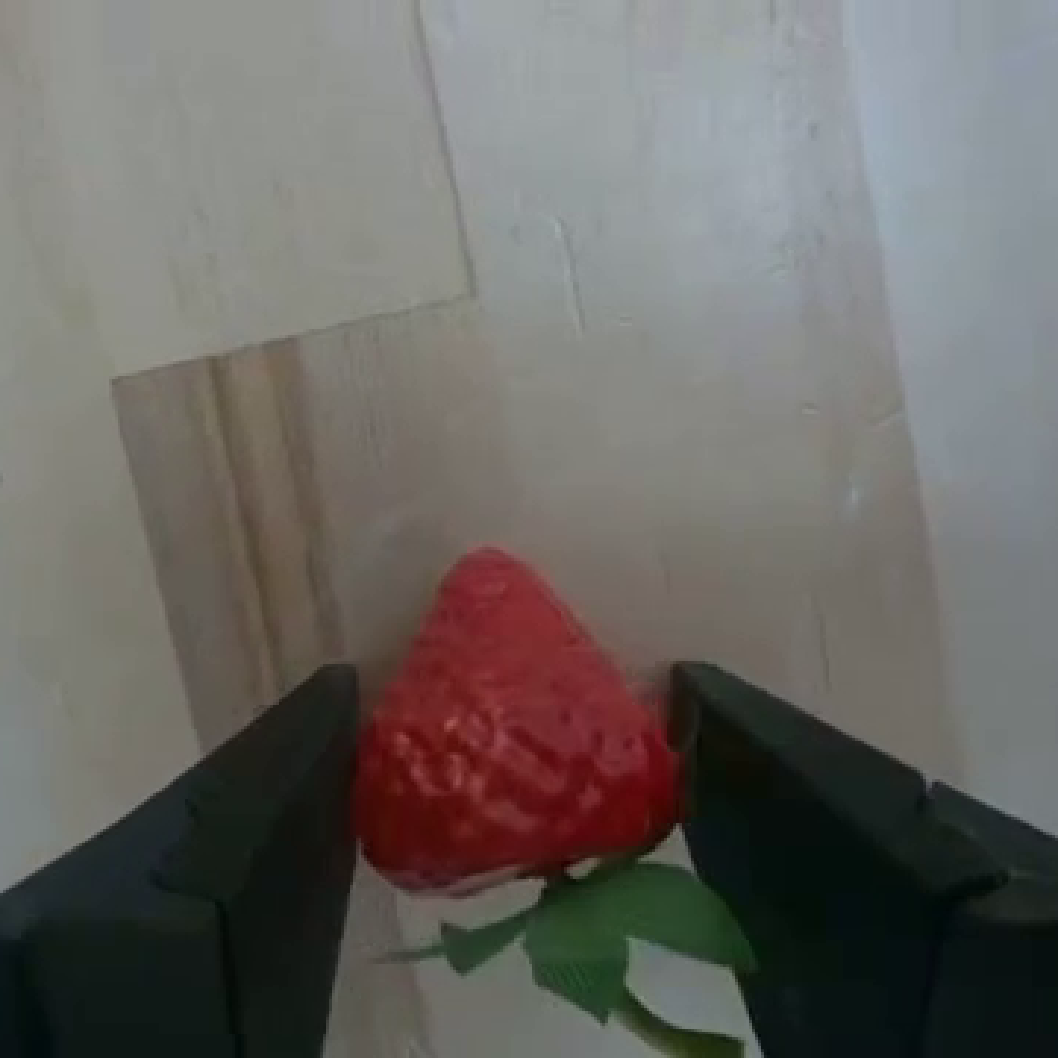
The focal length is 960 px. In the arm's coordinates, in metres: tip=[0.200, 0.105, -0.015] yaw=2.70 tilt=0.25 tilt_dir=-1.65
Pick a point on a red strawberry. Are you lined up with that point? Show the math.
Red strawberry: pixel (509, 724)
Spot straight below the gripper: (517, 697)
Offset right in the image ≈ 0.000 m
Offset up in the image ≈ 0.003 m
Image right, in the arm's axes = (cos(yaw), sin(yaw)) = (cos(2.70), sin(2.70)) = (-0.904, 0.427)
Image up, in the arm's axes = (-sin(yaw), cos(yaw)) = (-0.427, -0.904)
Move = offset right · image right + offset up · image up = 0.000 · (-0.904, 0.427) + 0.003 · (-0.427, -0.904) = (-0.001, -0.003) m
New position = tip + move = (0.200, 0.105) + (-0.001, -0.003) = (0.199, 0.102) m
Distance to move = √((-0.001)² + (-0.003)²) = 0.003 m
Lined up (within 0.02 m)? 0.003 < 0.02, so yes
